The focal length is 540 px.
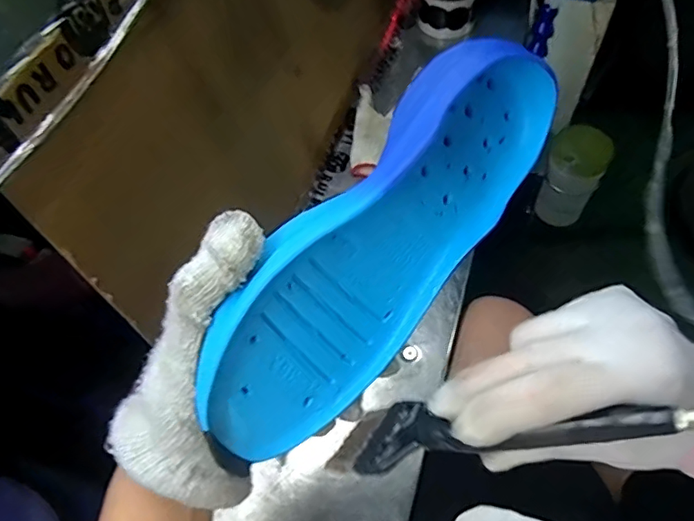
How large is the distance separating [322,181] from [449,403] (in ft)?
1.449

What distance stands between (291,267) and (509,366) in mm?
108

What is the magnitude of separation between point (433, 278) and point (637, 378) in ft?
0.389

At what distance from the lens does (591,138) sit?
0.701 meters

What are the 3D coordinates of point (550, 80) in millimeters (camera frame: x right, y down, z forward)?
(107, -94, 281)

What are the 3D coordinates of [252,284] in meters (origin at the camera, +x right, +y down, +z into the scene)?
(-0.043, 0.011, 0.246)

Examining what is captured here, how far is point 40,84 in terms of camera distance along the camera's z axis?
26.6 cm

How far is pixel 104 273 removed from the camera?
0.341m

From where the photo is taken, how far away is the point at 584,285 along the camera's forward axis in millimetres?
1200

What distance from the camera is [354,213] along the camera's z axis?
10.34 inches

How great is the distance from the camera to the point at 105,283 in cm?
34.4

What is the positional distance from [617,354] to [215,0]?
0.346 metres

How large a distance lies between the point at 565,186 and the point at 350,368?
0.542m

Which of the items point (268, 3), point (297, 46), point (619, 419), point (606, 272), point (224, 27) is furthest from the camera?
point (606, 272)

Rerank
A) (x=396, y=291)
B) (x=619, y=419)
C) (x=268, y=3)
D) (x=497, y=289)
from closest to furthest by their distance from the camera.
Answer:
(x=619, y=419), (x=396, y=291), (x=268, y=3), (x=497, y=289)

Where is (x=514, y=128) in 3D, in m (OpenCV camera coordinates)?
(0.095, -0.075, 0.304)

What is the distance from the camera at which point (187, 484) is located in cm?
24.7

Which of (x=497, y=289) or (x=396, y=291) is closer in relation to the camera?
(x=396, y=291)

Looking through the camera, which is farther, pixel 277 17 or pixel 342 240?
pixel 277 17

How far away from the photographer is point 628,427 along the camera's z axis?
0.200 m

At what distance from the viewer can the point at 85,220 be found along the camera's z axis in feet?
1.040

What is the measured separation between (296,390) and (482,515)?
6.38 inches

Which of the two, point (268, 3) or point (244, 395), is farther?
point (268, 3)
